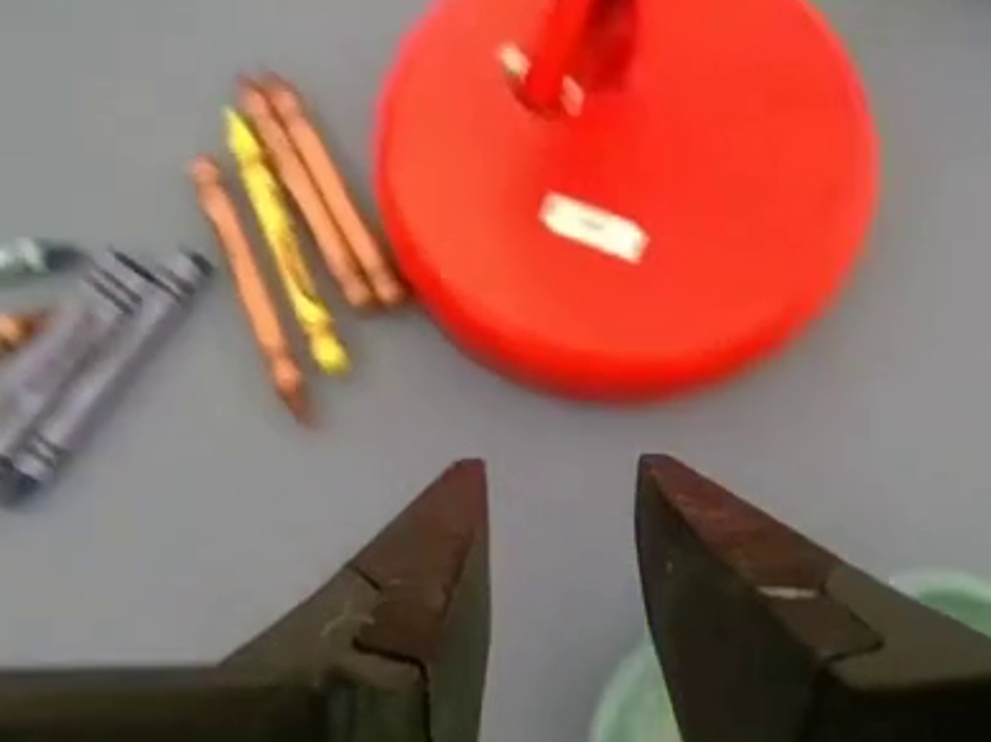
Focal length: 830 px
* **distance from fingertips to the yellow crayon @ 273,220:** 17 cm
